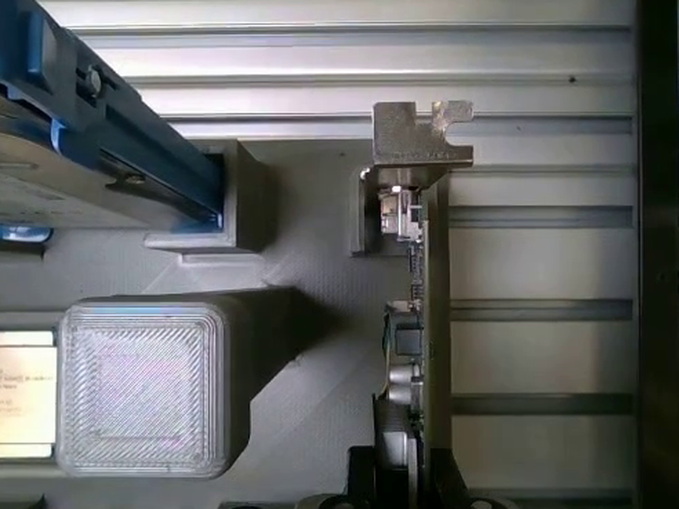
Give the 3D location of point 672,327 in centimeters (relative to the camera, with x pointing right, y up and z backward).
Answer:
(12.8, -2.8, -20.3)

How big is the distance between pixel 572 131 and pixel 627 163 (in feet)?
0.087

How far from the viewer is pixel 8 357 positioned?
0.696ft

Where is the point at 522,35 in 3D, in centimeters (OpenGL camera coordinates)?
(7.9, 9.5, -23.1)

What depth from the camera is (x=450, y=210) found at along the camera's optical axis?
0.229 meters

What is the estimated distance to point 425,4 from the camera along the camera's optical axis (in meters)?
0.234

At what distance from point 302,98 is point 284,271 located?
75mm

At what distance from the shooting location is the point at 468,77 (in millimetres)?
231

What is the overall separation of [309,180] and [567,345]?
5.02 inches

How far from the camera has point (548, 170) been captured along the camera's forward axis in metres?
0.227

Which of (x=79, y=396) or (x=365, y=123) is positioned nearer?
(x=79, y=396)

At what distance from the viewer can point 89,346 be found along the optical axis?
0.085 metres

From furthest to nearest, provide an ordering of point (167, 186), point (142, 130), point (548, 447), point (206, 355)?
point (548, 447)
point (167, 186)
point (142, 130)
point (206, 355)

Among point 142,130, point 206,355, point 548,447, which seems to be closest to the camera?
point 206,355

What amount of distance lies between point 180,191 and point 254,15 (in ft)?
0.396

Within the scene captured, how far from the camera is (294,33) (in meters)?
0.237

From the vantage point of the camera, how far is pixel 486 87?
230 mm

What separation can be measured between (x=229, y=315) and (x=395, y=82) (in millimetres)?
173

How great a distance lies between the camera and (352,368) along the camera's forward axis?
221 millimetres

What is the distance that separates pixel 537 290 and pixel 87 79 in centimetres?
18.5

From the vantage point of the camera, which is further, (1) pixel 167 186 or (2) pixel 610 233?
(2) pixel 610 233

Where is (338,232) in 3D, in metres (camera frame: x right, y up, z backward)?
(0.000, 0.009, -0.225)
